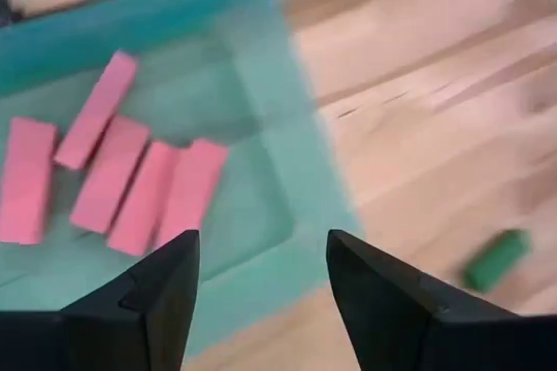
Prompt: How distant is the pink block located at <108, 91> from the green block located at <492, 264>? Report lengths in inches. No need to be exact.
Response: Around 14 in

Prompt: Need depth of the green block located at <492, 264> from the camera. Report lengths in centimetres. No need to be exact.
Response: Around 31 cm

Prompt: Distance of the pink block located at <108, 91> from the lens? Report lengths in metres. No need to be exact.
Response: Around 0.20 m

